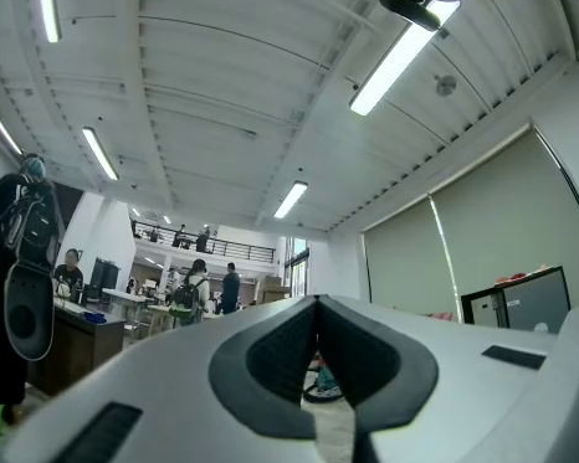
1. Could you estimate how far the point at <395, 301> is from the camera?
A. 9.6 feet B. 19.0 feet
A. 9.6 feet
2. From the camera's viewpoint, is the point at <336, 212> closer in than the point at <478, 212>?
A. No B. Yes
A. No
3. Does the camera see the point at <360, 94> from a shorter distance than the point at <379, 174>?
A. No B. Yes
B. Yes
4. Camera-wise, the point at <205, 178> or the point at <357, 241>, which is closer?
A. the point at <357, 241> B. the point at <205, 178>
B. the point at <205, 178>
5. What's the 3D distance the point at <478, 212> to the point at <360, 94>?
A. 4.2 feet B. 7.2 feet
B. 7.2 feet
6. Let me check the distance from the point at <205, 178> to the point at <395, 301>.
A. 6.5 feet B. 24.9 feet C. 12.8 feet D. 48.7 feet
C. 12.8 feet
